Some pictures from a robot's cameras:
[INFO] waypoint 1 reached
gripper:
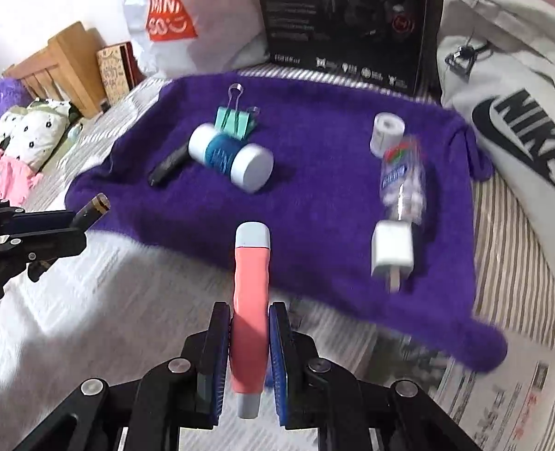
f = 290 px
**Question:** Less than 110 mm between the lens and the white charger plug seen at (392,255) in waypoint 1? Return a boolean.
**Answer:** False

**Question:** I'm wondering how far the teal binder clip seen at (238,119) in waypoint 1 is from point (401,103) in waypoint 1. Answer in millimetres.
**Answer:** 166 mm

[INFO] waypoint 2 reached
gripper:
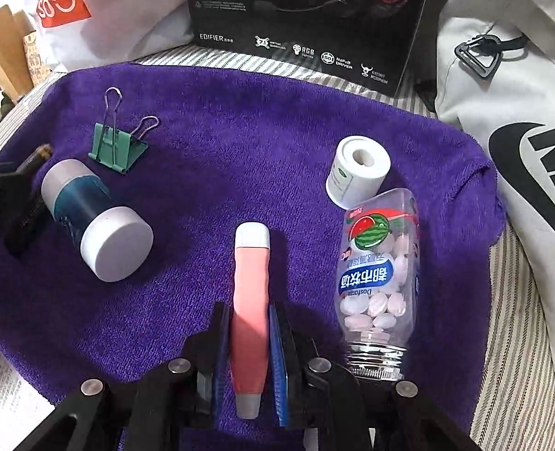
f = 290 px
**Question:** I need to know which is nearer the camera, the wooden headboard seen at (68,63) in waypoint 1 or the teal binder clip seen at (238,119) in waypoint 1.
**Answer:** The teal binder clip

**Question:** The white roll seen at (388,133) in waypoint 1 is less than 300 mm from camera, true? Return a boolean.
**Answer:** True

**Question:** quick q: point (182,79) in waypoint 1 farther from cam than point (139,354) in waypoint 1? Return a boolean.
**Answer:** True

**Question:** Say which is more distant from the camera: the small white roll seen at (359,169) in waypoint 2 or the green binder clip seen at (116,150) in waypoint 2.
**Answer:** The green binder clip

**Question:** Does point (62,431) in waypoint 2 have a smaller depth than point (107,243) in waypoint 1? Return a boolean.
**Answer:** True

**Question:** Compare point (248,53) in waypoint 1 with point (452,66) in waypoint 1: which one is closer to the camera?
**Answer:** Point (452,66) in waypoint 1

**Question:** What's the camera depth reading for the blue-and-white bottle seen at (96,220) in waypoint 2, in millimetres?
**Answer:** 107 mm

